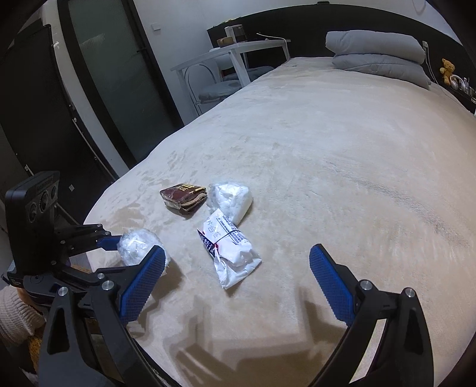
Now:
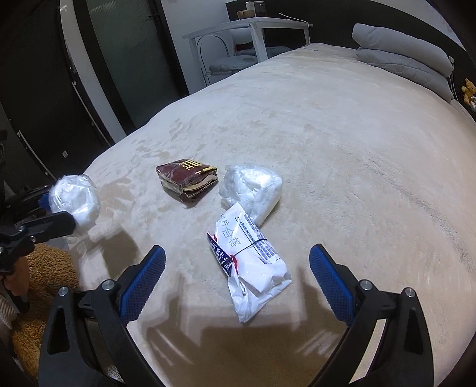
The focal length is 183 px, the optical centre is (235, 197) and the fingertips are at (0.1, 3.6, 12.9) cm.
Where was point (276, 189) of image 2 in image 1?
[244, 195]
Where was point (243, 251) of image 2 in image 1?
[222, 239]
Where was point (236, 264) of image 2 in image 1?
[217, 248]
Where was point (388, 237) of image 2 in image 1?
[345, 221]
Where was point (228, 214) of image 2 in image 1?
[212, 216]
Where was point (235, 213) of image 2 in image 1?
[216, 215]
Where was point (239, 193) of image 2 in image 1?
[219, 202]
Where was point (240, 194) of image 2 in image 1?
[220, 202]
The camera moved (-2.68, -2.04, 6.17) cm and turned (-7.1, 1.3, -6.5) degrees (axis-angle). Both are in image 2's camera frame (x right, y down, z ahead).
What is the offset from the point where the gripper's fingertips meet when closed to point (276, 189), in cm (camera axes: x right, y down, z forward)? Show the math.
Same point in image 1: (244, 195)
Lens distortion: small
Without the rotation = (244, 195) rotated by (7.1, -1.3, 6.5) degrees = (241, 173)
Shift in x = 241 − 276 = -35 px
Pixels from centre = 241 − 235 = 6 px
Depth = (focal length × move right − pixels from centre × move ahead) ÷ shift = (183 × (-2.68) − 6 × 6.17) ÷ (-35) = (-490.44 − 37.02) ÷ (-35) = -527.46 ÷ (-35) = 15.1 cm
Right of the camera = (x − centre x) × depth ÷ focal length = (276 − 235) × 15.1 ÷ 183 = 3.4 cm
Down from the camera = (y − centre y) × depth ÷ focal length = (189 − 197) × 15.1 ÷ 183 = -0.7 cm
From the fingertips = (right, down, depth) − fingertips = (3.4, -0.7, 15.1) − (0.1, 3.6, 12.9) = (3.3, -4.3, 2.2) cm
Between the fingers? no
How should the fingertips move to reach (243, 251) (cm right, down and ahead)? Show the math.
Same point in image 1: (222, 239)
Lens distortion: small
Without the rotation = (222, 239) rotated by (7.1, -1.3, 6.5) degrees = (215, 214)
Shift in y = 214 − 251 = -37 px
Pixels from centre = 214 − 197 = 17 px
Depth = (focal length × move down − pixels from centre × move ahead) ÷ shift = (183 × (-2.04) − 17 × 6.17) ÷ (-37) = (-373.32 − 104.89) ÷ (-37) = -478.21 ÷ (-37) = 12.9 cm
Right of the camera = (x − centre x) × depth ÷ focal length = (243 − 235) × 12.9 ÷ 183 = 0.6 cm
Down from the camera = (y − centre y) × depth ÷ focal length = (251 − 197) × 12.9 ÷ 183 = 3.8 cm
From the fingertips = (right, down, depth) − fingertips = (0.6, 3.8, 12.9) − (0.1, 3.6, 12.9) = (0.5, 0.2, 0.0) cm
Between the fingers? yes
